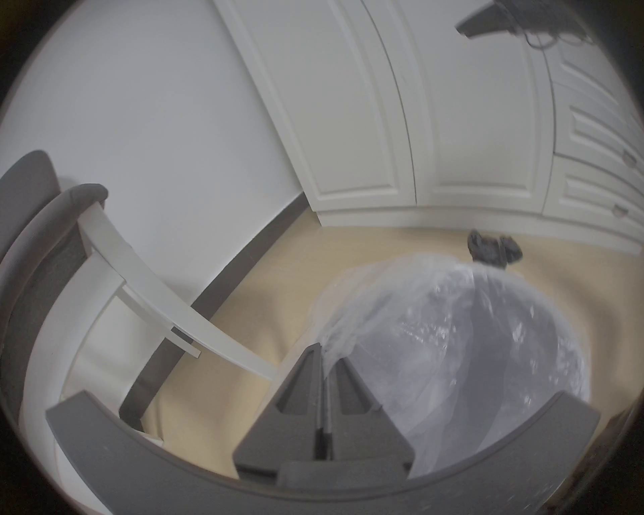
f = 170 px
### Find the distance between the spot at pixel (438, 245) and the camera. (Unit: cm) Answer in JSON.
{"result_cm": 45.4}

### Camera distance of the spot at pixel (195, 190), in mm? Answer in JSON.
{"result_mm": 519}

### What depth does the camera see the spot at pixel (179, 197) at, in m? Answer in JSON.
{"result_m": 0.473}

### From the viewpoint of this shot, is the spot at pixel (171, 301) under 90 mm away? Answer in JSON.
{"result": false}

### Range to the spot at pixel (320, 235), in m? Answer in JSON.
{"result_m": 0.700}

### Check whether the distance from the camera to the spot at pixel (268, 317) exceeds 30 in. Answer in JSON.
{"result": false}

